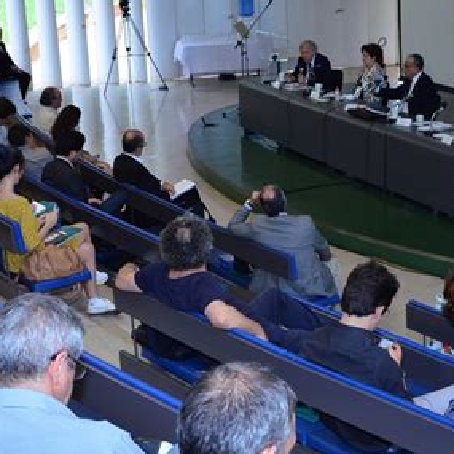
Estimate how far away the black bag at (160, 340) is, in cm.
478.1
